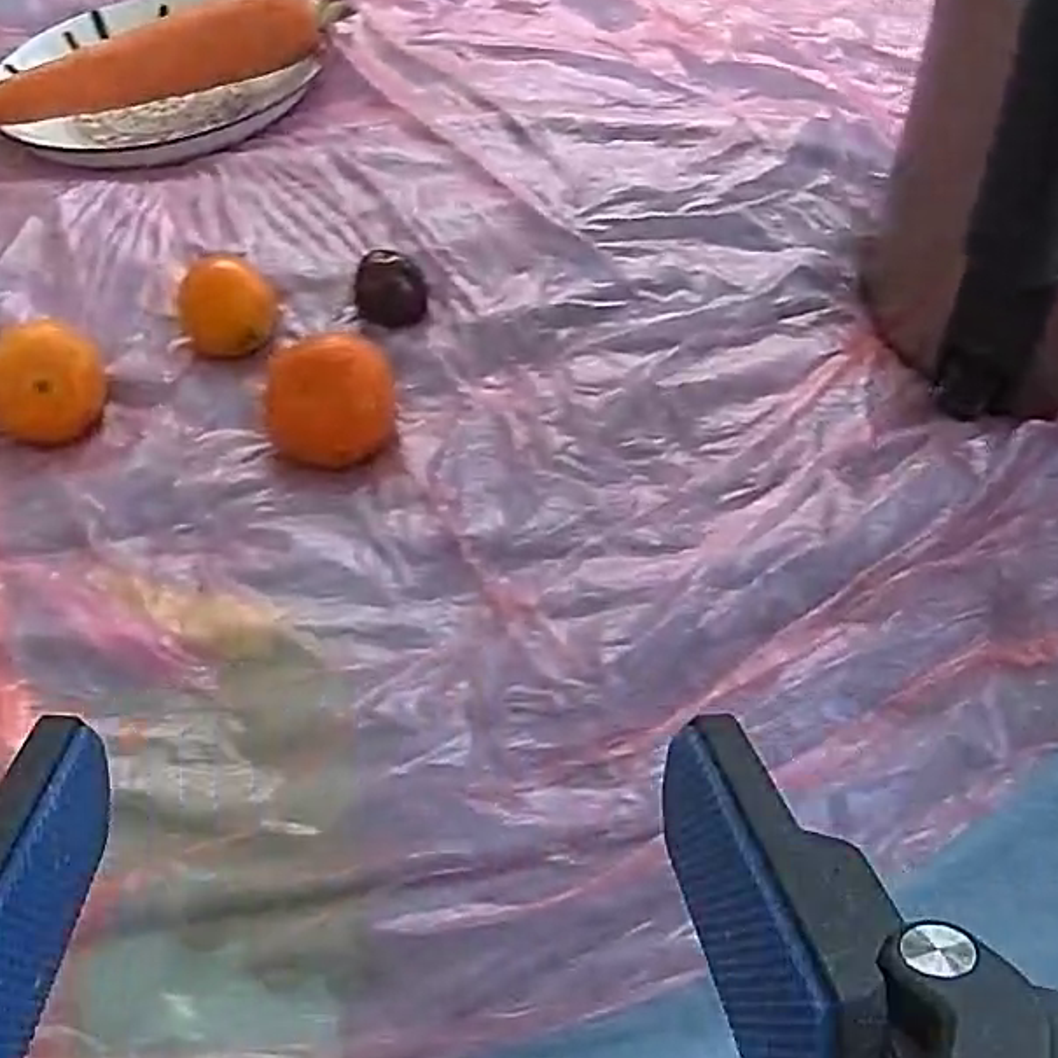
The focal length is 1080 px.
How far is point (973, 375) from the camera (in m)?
0.340
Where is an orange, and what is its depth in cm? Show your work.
Location: (327, 387)
Opposite edges: (328, 333), (328, 469)
Apparent size = 469 − 333 = 136 px
True size ≈ 4.5 cm
Distance = focal length × true size / apparent size = 1080 × 4.5 / 136 = 35.7 cm
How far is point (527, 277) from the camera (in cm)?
40.5
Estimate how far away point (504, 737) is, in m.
0.278
